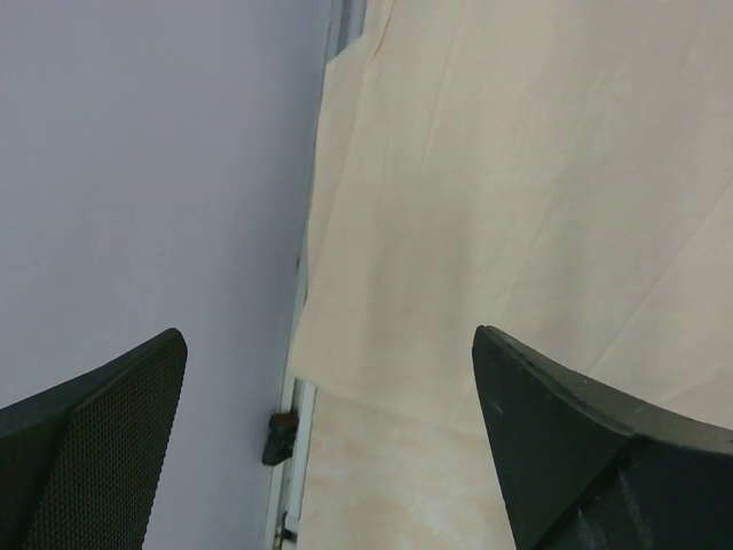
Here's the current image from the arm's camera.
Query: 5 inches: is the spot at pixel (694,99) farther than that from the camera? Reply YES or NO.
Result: YES.
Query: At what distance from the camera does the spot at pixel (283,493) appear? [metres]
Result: 0.40 metres.
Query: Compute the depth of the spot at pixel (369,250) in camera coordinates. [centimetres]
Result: 33 centimetres.
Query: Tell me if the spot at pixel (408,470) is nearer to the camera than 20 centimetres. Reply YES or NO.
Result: NO.
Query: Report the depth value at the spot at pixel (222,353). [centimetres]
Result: 34 centimetres.
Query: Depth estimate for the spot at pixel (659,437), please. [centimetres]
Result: 7 centimetres.
